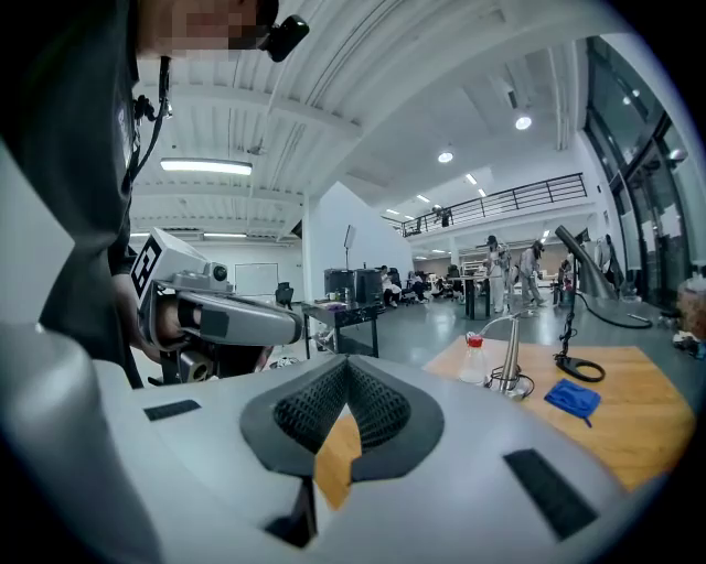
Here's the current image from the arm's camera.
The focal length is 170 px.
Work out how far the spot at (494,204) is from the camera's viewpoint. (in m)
4.19 m.
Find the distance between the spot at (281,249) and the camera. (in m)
4.89 m.
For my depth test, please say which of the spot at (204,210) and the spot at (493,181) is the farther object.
The spot at (493,181).
